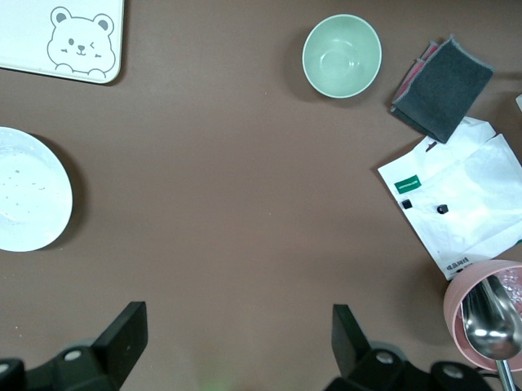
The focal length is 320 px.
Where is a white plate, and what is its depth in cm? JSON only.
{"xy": [29, 200], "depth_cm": 58.5}
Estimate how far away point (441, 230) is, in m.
0.583
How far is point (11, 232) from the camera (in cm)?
58.7
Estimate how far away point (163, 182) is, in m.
0.579
